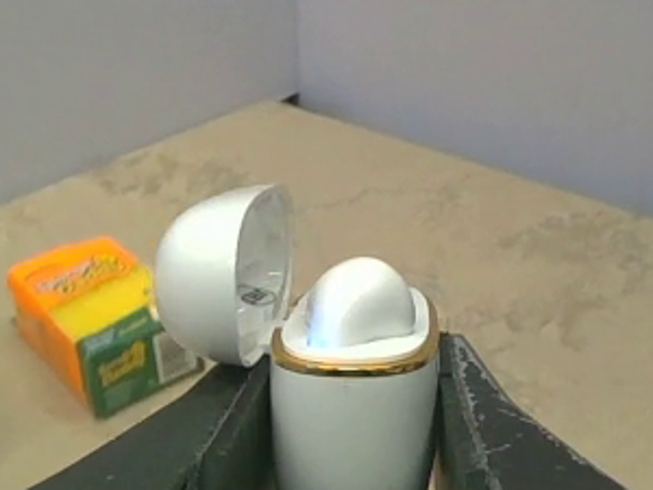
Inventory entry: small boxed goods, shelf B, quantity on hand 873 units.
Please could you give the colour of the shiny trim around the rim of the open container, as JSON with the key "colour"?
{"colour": "gold"}
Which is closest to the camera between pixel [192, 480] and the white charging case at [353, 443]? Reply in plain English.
Pixel [192, 480], I think.
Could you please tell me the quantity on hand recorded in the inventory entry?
The recorded quantity on hand is 873 units.
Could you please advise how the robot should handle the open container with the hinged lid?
Grip it gently around its lower body and avoid pressing on the open lid or its hinge.
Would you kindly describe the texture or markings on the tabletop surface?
The surface has irregular, slightly darker mottled patches, rather like stone.
